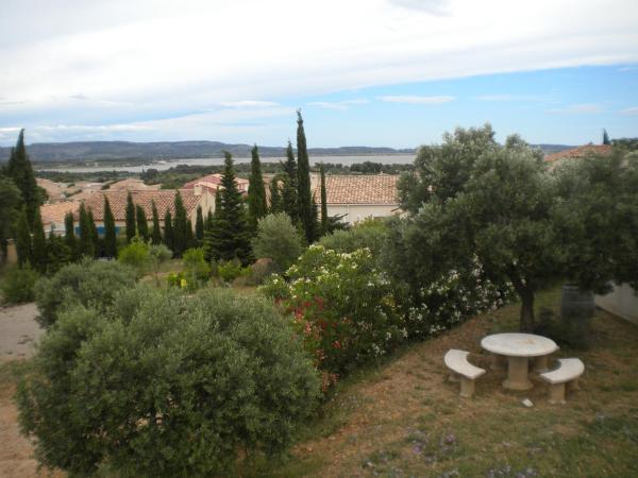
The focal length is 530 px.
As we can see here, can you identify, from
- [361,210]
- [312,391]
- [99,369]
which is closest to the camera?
[99,369]

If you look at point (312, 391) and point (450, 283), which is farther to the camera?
point (450, 283)

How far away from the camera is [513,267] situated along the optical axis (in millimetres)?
9891

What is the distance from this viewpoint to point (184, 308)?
23.0 feet

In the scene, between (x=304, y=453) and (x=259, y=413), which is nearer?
(x=259, y=413)

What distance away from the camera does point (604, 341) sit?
10828mm

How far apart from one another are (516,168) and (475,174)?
0.69 m

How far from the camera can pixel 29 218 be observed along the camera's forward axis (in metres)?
40.5

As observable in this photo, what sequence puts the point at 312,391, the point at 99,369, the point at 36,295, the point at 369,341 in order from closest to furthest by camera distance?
1. the point at 99,369
2. the point at 312,391
3. the point at 369,341
4. the point at 36,295

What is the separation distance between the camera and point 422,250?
9.77m

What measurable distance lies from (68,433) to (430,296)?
9.31 meters

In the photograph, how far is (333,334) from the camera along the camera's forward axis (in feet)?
37.1

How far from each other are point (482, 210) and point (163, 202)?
42.4m

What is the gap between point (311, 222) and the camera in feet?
99.8

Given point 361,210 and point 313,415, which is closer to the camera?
point 313,415

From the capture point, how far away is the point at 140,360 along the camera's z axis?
5785mm

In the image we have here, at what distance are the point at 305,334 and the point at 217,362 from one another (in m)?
4.37

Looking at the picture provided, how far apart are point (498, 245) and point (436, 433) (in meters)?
3.27

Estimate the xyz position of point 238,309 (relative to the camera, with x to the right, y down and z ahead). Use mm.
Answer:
(-1040, 916, 6926)

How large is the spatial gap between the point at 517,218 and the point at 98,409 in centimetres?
723

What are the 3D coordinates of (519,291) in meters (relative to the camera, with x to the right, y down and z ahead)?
(3.96, 1.04, 10.57)

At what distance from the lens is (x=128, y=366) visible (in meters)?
5.79

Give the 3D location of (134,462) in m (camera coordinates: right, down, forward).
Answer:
(-2.04, 2.47, 5.91)
